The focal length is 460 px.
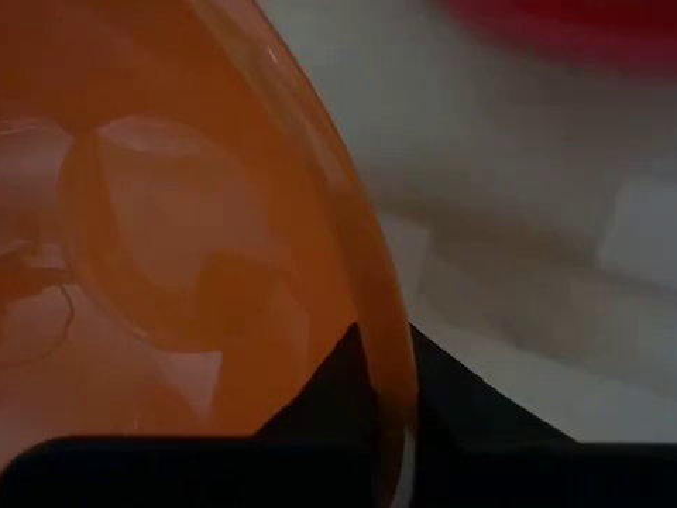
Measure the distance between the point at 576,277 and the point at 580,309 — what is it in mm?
16

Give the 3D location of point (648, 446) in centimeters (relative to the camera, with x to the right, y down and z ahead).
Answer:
(2.4, 1.5, 3.5)

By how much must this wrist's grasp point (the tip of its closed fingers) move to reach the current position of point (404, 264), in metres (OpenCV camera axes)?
(0.027, -0.013, 0.153)

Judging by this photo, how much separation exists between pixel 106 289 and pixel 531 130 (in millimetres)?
206

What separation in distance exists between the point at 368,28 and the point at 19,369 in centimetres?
23.8

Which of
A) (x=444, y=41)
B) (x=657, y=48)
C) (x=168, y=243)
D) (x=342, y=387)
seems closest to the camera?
(x=342, y=387)

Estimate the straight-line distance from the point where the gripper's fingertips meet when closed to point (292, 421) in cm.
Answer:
5.2

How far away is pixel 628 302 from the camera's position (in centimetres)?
21.6

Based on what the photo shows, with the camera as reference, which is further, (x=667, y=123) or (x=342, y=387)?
(x=667, y=123)

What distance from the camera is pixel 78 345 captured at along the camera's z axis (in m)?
0.155

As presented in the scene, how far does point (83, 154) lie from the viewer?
15.5 cm

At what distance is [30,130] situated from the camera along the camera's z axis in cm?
15.3

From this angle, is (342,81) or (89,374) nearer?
(89,374)

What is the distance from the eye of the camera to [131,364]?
6.07 inches

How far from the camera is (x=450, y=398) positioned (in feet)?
0.220

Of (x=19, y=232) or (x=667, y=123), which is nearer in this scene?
(x=19, y=232)

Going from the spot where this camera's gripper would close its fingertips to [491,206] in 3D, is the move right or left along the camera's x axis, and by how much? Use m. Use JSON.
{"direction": "right", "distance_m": 0.070}

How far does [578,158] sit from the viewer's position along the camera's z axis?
222 millimetres

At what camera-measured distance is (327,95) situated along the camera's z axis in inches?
10.88

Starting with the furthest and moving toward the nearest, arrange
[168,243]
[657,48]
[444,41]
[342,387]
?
1. [444,41]
2. [657,48]
3. [168,243]
4. [342,387]

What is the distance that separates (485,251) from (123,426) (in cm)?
18.5

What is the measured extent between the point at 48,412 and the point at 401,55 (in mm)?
236

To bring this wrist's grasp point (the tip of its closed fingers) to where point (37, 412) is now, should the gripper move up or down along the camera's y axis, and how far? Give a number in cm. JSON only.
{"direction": "down", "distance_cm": 3.5}

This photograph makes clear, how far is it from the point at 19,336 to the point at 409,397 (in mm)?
145

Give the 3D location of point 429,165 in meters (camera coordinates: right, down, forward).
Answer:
(0.050, -0.049, 0.252)

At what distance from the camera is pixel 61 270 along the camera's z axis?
156mm

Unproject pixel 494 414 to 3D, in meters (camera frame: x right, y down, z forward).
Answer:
(0.021, 0.022, 0.062)
